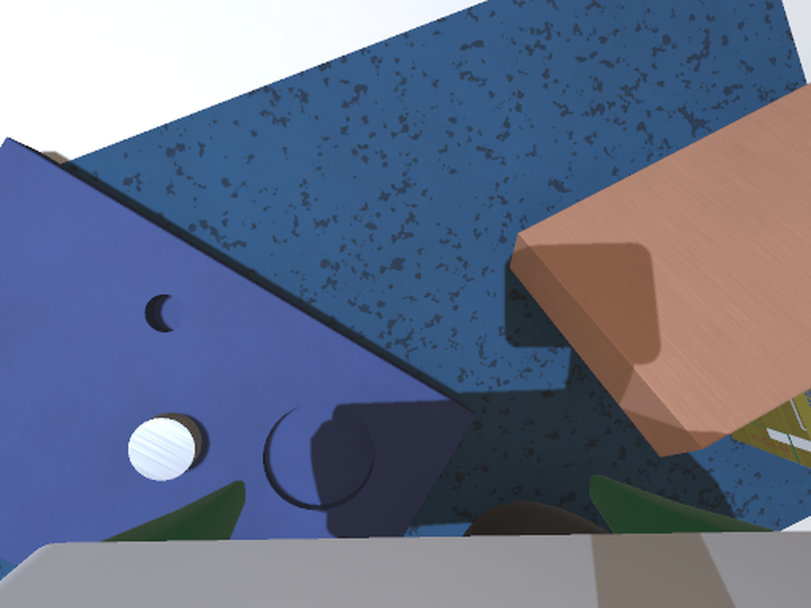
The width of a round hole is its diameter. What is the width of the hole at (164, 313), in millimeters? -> about 14 millimetres
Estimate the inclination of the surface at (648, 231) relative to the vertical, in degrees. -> about 58 degrees
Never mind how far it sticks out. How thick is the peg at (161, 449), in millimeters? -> about 23 millimetres
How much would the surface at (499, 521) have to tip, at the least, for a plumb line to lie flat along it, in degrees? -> about 16 degrees
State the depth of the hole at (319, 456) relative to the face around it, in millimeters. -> about 4 millimetres
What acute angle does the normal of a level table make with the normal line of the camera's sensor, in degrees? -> about 9 degrees
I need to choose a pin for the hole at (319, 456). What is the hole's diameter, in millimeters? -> about 43 millimetres
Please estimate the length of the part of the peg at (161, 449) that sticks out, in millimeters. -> about 7 millimetres
